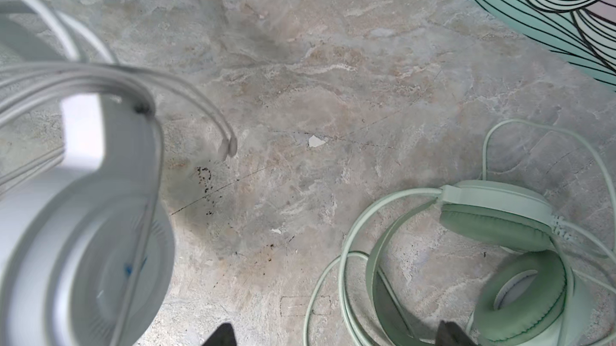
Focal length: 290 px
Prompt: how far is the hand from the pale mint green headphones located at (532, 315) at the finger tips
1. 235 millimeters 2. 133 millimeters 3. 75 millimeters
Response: 1.

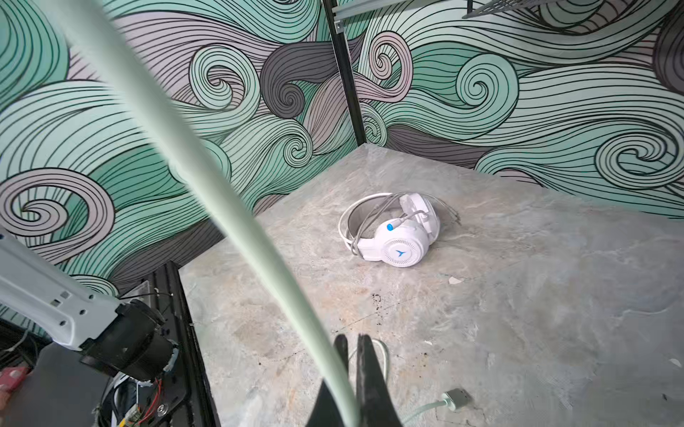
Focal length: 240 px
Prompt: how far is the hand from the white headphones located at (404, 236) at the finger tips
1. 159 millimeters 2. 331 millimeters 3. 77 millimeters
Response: 2.

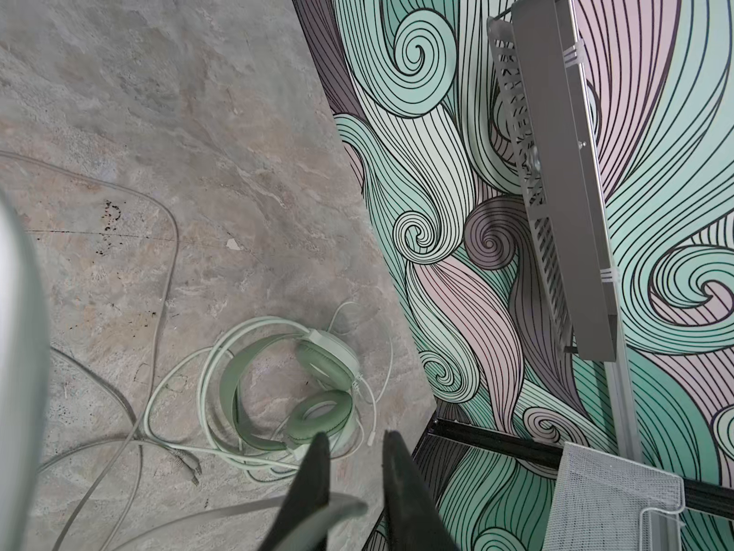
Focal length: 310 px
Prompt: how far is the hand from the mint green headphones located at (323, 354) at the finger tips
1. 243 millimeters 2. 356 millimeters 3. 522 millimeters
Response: 2.

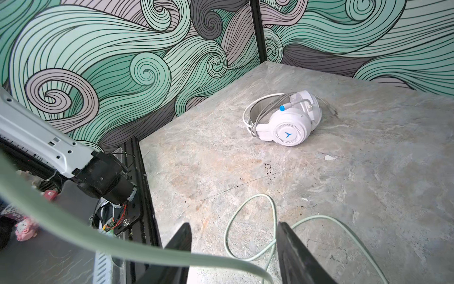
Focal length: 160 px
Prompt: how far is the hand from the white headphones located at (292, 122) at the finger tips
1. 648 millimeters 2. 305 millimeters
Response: 2.

